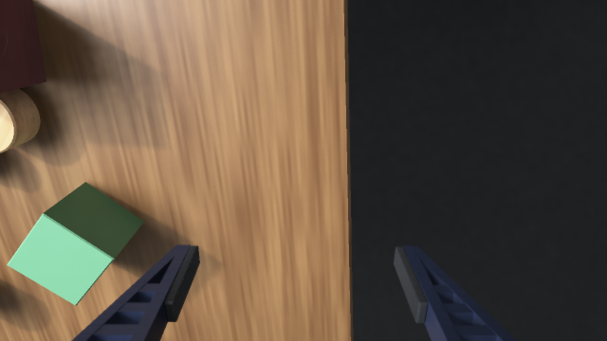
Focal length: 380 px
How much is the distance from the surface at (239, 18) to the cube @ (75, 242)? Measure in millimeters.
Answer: 142mm
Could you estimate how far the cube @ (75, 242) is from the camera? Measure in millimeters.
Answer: 196mm
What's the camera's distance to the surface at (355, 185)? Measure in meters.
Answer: 0.911m
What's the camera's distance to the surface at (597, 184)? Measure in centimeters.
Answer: 90.6cm
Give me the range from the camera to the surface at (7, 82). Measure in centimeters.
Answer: 17.8cm
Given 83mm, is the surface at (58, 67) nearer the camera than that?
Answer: No
